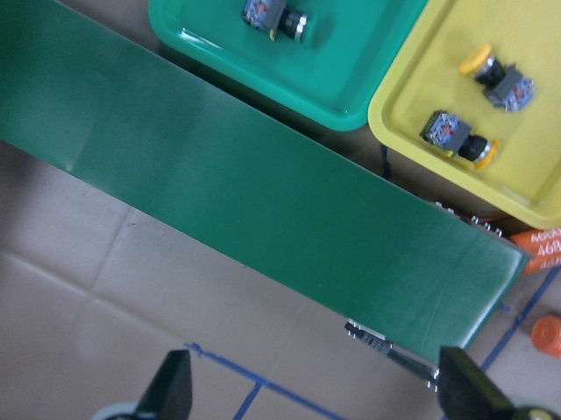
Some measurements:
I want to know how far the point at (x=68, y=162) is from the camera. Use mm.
410 mm
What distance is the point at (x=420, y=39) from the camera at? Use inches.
16.3 in
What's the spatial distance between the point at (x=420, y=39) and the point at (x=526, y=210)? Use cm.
21.9 cm
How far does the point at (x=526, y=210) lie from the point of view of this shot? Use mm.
445 mm
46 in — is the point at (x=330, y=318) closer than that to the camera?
yes
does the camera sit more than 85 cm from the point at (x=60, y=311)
no
